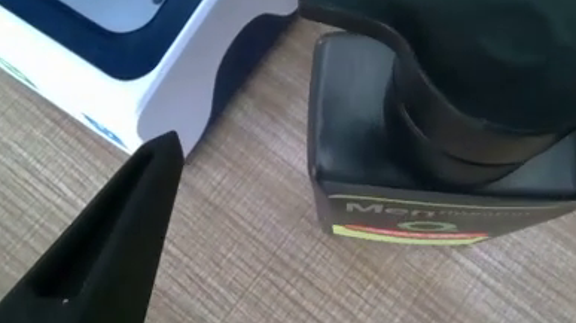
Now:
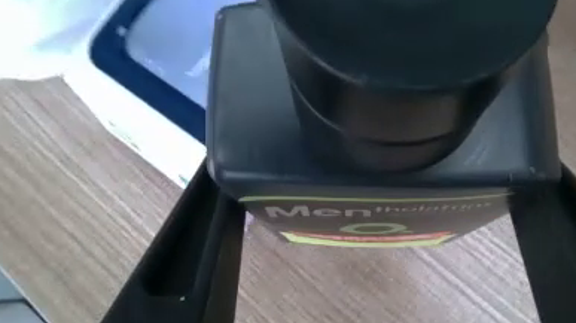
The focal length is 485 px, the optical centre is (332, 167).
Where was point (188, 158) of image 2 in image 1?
[85, 89]
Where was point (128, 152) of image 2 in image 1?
[27, 92]
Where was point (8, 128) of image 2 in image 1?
out of view
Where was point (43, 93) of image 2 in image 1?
out of view
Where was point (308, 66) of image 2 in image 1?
on the gripper
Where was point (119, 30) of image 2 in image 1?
out of view
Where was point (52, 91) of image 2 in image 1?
out of view
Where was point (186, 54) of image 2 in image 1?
out of view
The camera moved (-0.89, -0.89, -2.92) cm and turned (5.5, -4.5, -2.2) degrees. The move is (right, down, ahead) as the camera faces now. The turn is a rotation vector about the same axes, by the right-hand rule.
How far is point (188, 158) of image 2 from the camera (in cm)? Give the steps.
Match in image 1: (85, 89)
Lens distortion: small
Corrected for the turn = (85, 89) rotated by (-5.5, 4.5, 2.2) degrees = (136, 130)
Disparity in x = 136 - 188 = -52 px
Pixels from centre = 136 - 332 = -196 px
Depth = (focal length · move right - pixels from centre · move ahead) / disparity = (485 · (-0.89) - (-196) · (-2.92)) / (-52) = (-431.65 - 572.32) / (-52) = -1003.97 / (-52) = 19.3 cm
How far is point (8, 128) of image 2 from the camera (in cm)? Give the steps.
Match in image 1: out of view, so can't triangulate
Depth by eye ≈ 25.5 cm
